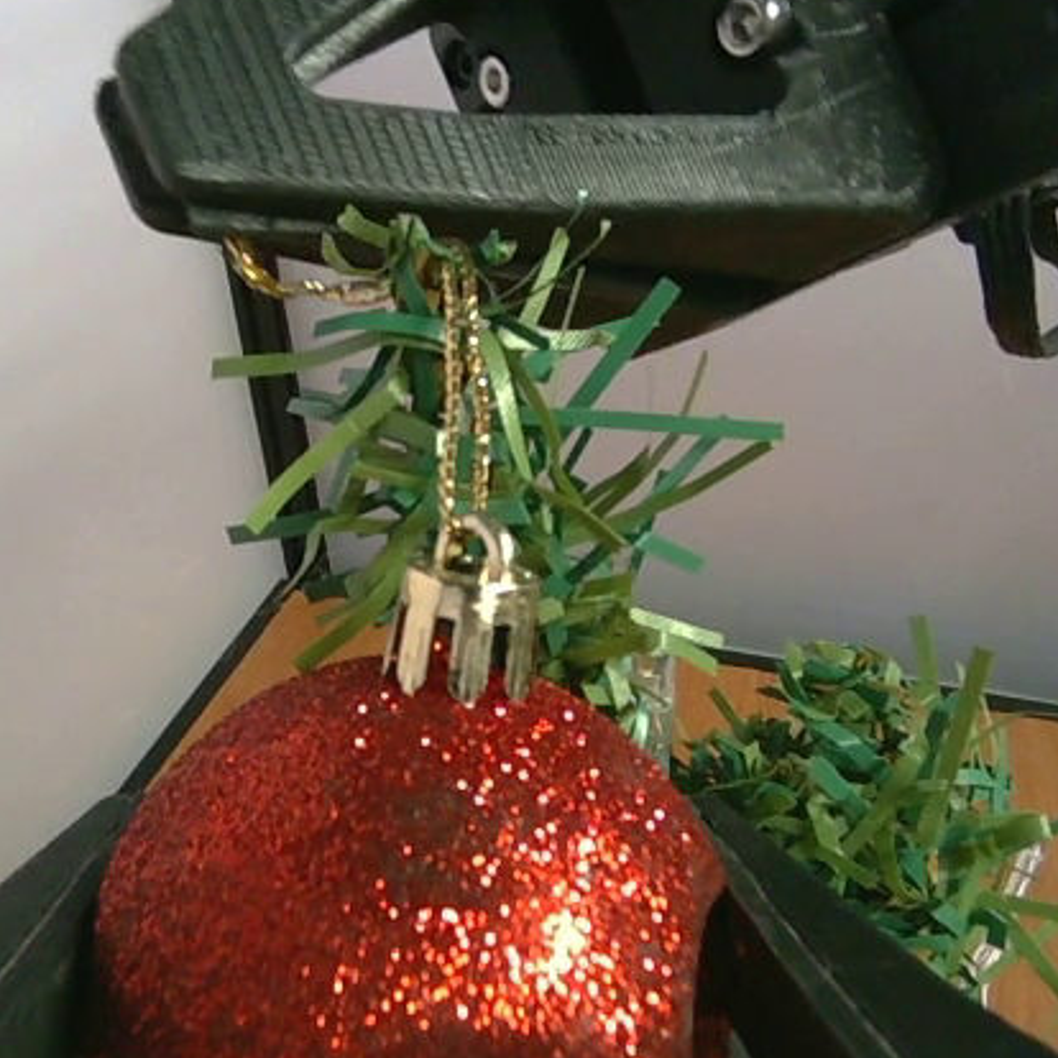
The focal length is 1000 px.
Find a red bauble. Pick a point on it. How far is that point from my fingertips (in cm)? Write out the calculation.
Where the fingertips would meet: at (411, 862), depth ≈ 9.5 cm
Red bauble: at (382, 895), depth ≈ 6.8 cm
Forward = object depth − fingertip depth = 6.8 − 9.5 = -2.7 cm
Right of the fingertips ≈ -0.2 cm
Down from the fingertips ≈ -0.8 cm
Distance = √(forward² + right² + down²) = √((-2.7)² + (-0.2)² + (-0.8)²) = 2.8 cm
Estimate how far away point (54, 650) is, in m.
0.625
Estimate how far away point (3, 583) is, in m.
0.578
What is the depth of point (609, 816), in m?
0.075
